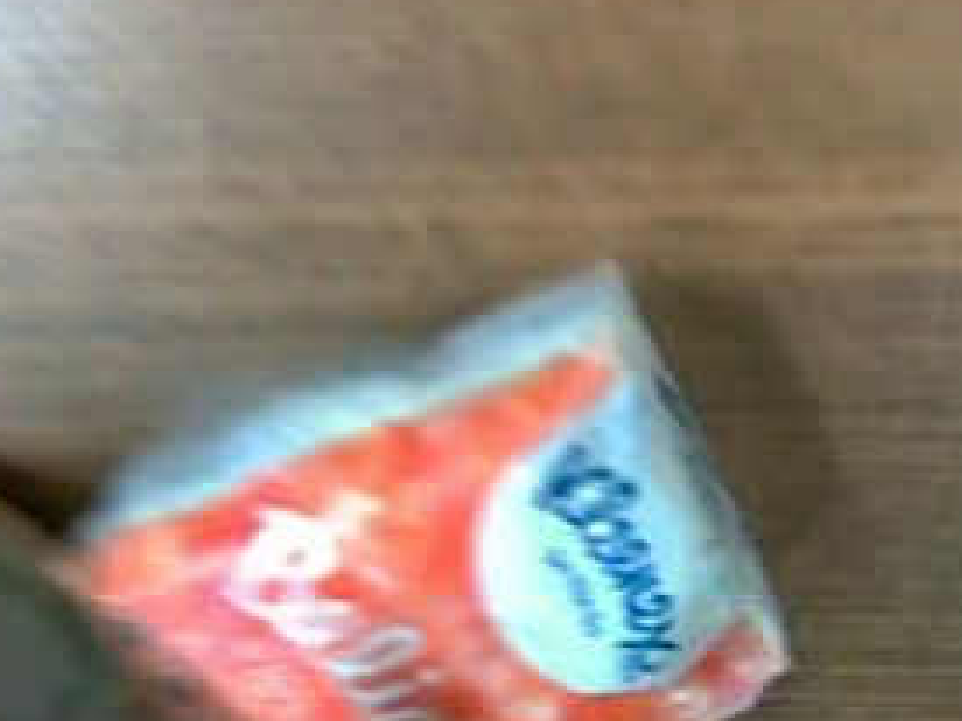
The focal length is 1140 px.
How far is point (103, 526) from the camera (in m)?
0.133
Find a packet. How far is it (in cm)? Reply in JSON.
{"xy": [421, 561], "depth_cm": 12.4}
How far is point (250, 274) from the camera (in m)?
0.144
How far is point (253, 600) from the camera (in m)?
0.126
